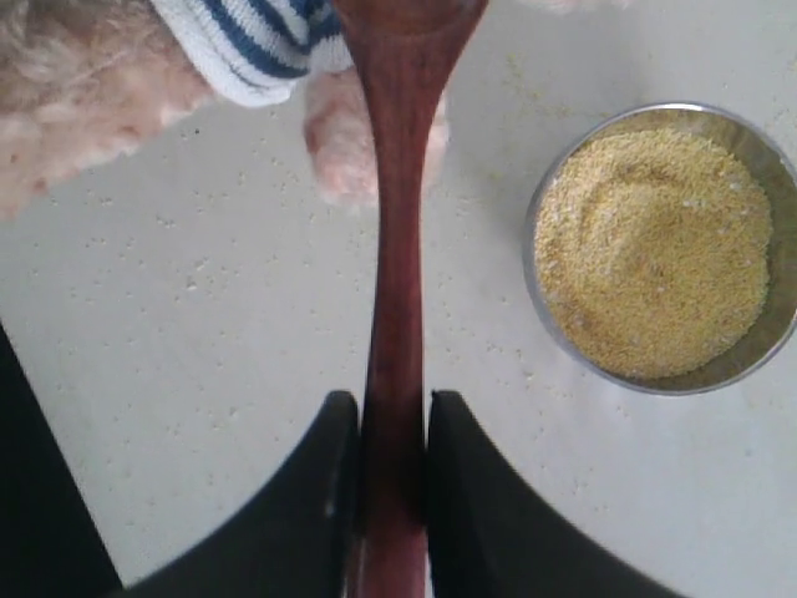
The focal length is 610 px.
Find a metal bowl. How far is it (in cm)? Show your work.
Position in the image: (724, 127)
Edge pixels: (660, 104), (660, 394)
Size in the image = 394 − 104 = 290 px
Actual size ≈ 13.8 cm
Depth = focal length × actual size / size in the image = 610 × 13.8 / 290 = 29.0 cm
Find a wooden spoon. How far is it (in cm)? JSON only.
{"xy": [405, 42], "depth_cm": 12.0}
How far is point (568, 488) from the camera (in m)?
0.35
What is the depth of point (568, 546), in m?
0.07
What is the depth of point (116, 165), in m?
0.34
